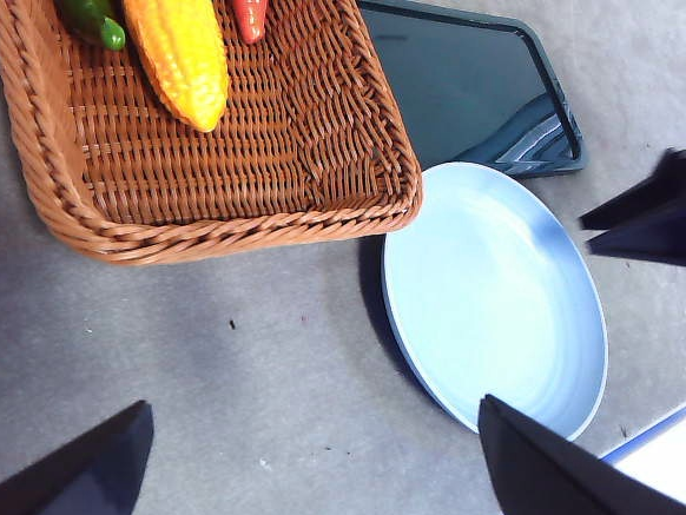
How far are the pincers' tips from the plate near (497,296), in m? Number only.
0.306
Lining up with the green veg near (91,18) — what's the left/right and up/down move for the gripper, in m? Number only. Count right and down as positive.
[-0.109, -0.100]
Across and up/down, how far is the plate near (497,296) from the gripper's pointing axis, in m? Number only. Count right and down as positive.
[0.133, 0.077]
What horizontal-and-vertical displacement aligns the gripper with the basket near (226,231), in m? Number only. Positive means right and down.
[-0.040, -0.012]
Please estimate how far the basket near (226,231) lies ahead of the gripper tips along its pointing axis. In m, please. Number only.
0.117
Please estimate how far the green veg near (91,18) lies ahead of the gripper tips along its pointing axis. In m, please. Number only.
0.180
